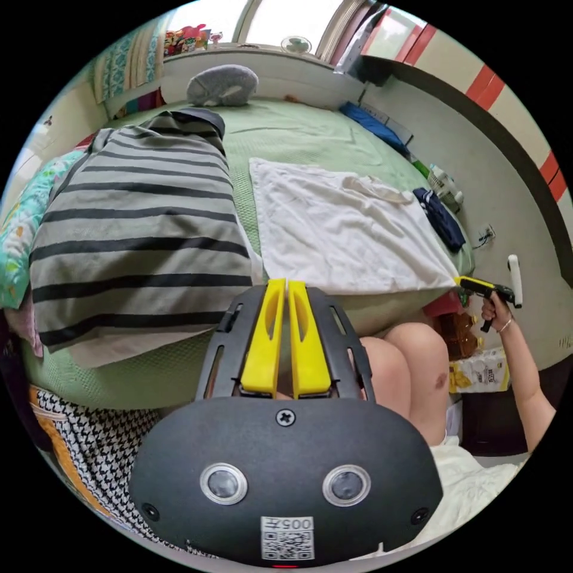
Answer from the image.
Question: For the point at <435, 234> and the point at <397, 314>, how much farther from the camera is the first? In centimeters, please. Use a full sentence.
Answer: Compared with the point at <397, 314>, the point at <435, 234> is farther from the lens by 14.5 cm.

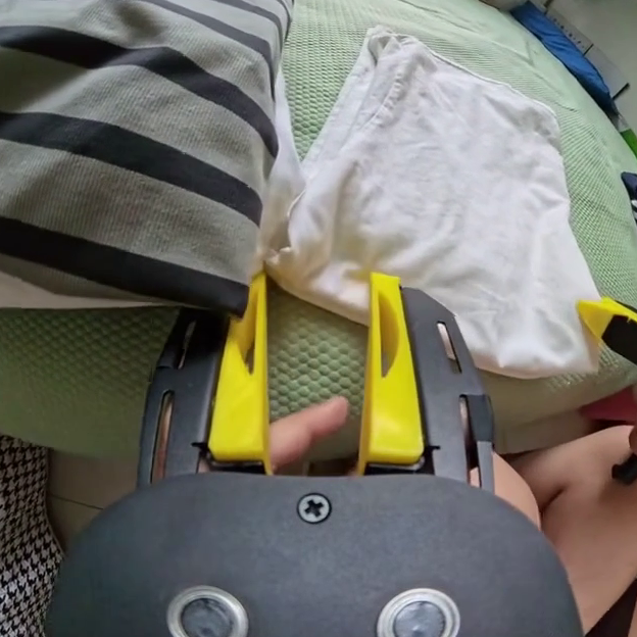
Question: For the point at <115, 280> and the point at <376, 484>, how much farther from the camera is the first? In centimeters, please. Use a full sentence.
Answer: Compared with the point at <376, 484>, the point at <115, 280> is farther from the lens by 2.5 cm.

